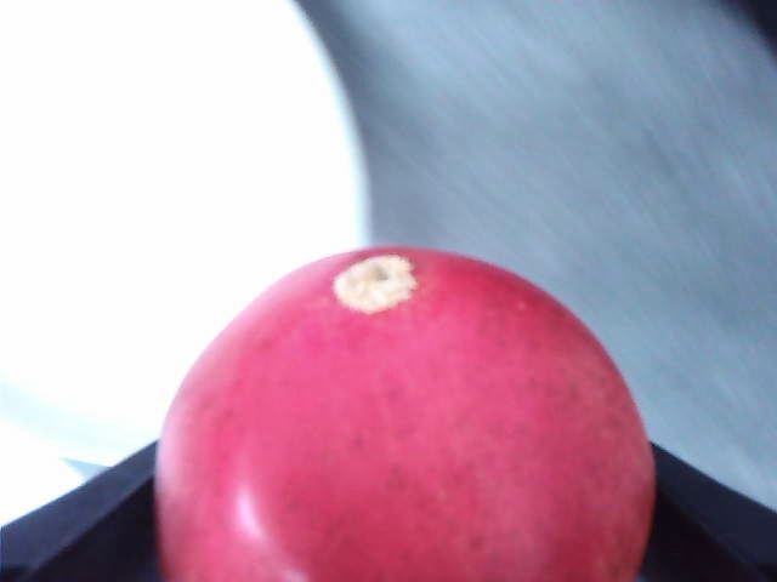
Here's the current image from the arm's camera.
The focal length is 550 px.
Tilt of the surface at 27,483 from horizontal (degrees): 2
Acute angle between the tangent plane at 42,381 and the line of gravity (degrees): 61
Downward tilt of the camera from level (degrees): 73
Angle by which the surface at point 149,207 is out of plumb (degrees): 89
